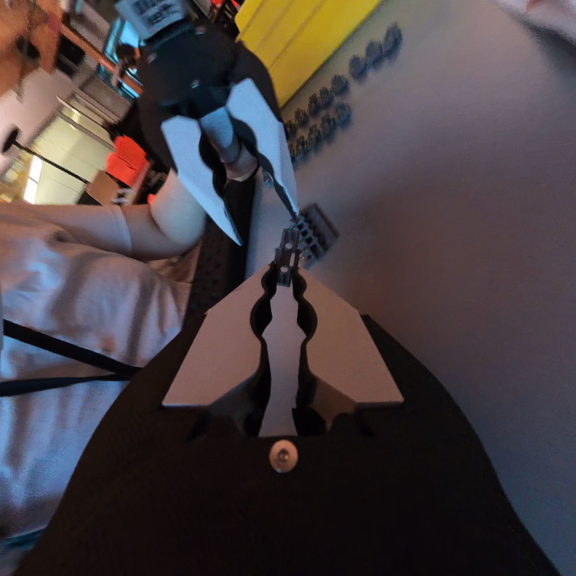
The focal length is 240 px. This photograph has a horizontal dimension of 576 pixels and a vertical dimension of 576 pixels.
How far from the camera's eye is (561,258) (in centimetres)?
10.4

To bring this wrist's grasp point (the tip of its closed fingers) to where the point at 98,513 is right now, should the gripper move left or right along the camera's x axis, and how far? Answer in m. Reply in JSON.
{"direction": "left", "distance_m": 0.032}

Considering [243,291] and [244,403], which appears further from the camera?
[243,291]

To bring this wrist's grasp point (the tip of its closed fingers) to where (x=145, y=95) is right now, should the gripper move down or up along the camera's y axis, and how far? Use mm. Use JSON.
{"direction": "up", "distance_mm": 127}

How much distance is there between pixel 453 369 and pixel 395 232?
0.092 m

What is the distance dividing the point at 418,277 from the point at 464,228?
0.116 feet

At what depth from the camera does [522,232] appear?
0.383 ft

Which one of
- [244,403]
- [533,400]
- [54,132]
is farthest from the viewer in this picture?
[54,132]

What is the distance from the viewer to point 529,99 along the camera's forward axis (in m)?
0.136

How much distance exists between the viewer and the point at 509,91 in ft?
0.478

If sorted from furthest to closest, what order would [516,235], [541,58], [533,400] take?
[541,58] > [516,235] > [533,400]

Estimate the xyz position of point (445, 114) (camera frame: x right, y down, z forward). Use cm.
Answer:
(11.2, -12.4, 17.2)

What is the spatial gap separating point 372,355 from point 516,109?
17.3 centimetres

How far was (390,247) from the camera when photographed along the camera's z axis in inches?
6.44

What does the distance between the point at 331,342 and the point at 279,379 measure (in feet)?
0.388

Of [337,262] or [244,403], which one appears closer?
[244,403]

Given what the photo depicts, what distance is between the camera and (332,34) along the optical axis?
0.320m

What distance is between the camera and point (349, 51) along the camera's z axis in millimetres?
309

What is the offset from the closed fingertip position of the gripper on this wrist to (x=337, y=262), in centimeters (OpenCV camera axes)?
(4.1, -0.7, 3.8)

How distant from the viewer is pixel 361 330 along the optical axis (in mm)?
88

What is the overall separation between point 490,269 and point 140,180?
2.856 metres

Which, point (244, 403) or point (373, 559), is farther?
point (244, 403)

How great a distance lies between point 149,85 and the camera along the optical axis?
0.173m

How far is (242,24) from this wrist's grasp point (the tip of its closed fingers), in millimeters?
562

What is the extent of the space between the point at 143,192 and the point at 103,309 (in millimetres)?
2695

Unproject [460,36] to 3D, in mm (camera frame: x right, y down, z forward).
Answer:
(135, -196, 189)

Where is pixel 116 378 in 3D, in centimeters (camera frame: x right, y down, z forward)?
(-20.4, 10.8, 28.8)
